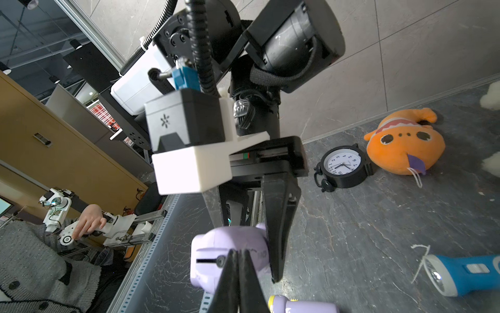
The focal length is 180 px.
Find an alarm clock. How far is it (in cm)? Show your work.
Pixel: (344, 165)
Edges: (336, 147), (346, 187)
Size in pixels = √((346 - 336)² + (187 - 147)²) = 41 px
Physical size ≈ 10.9 cm
Distance from the camera = focal length × physical size / size in pixels = 180 × 10.9 / 41 = 47.9 cm
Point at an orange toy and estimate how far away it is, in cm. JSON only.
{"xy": [405, 144], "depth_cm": 33.8}
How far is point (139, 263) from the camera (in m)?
0.71
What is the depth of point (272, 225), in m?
0.14
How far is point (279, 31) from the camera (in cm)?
14.1
